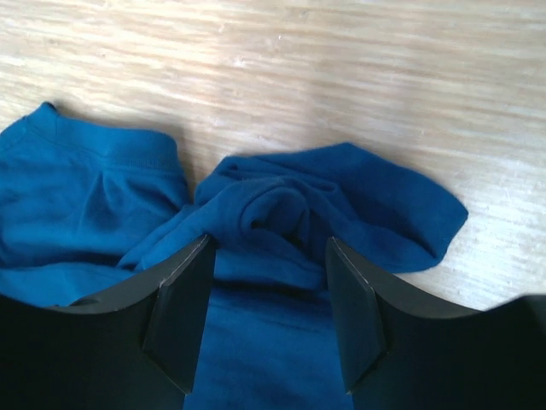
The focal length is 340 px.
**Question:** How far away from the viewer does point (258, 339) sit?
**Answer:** Seen from the camera, point (258, 339) lies at a depth of 0.155 m.

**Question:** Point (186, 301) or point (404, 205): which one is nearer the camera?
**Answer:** Comparing how far point (186, 301) and point (404, 205) are from the camera, the nearer is point (186, 301).

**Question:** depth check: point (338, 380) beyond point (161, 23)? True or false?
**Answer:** false

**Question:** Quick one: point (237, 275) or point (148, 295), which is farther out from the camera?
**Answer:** Comparing point (237, 275) and point (148, 295), the more distant object is point (237, 275).

